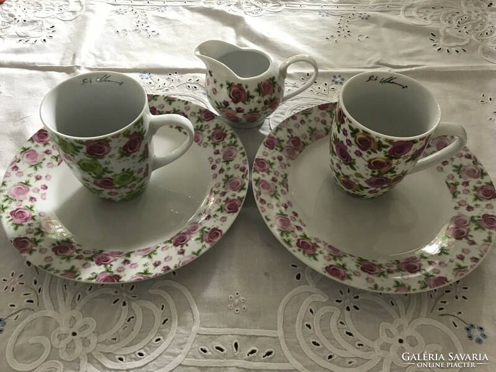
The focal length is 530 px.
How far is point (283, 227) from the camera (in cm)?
43.2
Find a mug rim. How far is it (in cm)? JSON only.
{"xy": [99, 136], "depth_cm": 40.4}
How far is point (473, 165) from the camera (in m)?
0.477
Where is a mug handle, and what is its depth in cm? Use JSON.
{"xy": [170, 121], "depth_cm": 44.4}
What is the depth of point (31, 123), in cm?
54.6
